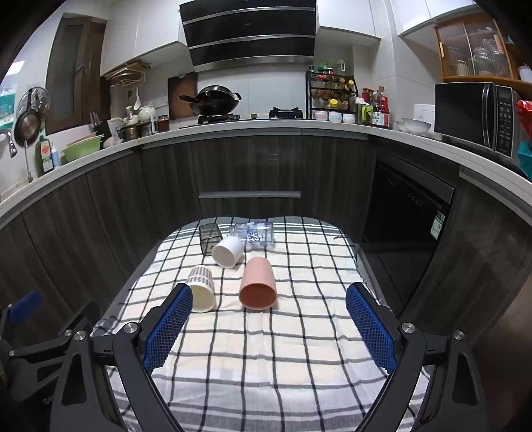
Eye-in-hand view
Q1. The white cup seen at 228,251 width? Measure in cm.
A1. The white cup seen at 228,251: about 6.5 cm.

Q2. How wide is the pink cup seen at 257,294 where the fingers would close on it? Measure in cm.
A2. Approximately 6.4 cm.

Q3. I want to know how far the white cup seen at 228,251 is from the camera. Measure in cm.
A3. 48.2 cm or so.

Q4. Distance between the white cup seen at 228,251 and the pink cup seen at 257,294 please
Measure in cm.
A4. That's roughly 14.1 cm.

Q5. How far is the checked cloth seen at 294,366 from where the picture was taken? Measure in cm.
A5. About 28.0 cm.

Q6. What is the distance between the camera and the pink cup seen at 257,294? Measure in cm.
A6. I'd say 38.9 cm.

